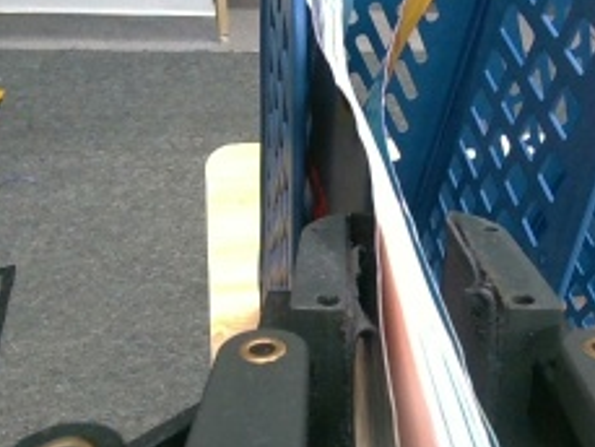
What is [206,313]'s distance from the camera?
1055 mm

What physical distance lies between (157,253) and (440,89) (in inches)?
37.79

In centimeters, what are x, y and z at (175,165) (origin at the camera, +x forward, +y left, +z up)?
(127.9, 26.8, 13.0)

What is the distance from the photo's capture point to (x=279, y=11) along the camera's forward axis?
0.149 m

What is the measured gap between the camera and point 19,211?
118.3cm

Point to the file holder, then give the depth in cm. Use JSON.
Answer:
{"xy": [572, 113], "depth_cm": 16.0}

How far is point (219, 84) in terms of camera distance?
1.453m

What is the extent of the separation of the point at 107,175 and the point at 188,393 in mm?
534

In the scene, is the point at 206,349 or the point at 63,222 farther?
the point at 63,222

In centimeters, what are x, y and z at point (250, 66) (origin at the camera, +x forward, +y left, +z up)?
(150.8, 12.0, 41.5)

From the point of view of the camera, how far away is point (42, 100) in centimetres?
138.8

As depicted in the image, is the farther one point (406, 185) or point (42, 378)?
point (42, 378)

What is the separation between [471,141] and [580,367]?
0.181 meters

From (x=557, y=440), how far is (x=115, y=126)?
1.379m

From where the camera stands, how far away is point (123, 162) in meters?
1.276

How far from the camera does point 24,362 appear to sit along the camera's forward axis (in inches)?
38.90

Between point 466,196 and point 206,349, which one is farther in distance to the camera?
point 206,349

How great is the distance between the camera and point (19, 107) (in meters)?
1.367

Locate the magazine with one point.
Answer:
[401,214]
